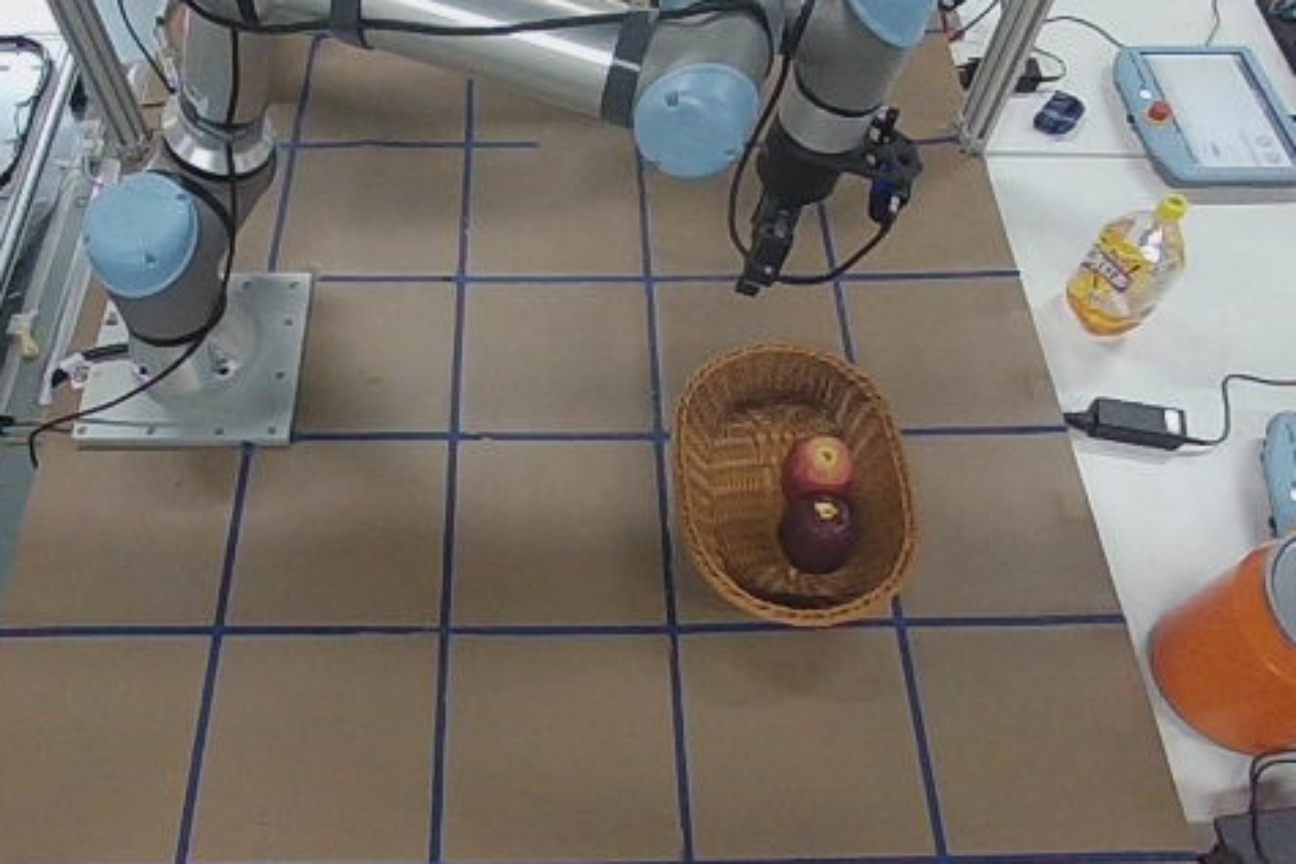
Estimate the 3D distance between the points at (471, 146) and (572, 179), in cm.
15.5
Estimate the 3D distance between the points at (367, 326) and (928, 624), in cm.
74.2
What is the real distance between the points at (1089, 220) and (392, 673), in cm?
117.0
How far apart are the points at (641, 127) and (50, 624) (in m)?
0.802
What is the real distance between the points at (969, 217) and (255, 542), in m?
1.007
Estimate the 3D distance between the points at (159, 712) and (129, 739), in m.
0.037
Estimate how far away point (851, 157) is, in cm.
83.6
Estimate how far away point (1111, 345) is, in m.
1.335
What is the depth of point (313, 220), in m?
1.351
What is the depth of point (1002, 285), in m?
1.287
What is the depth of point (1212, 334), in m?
1.345
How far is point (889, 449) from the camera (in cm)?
109.2
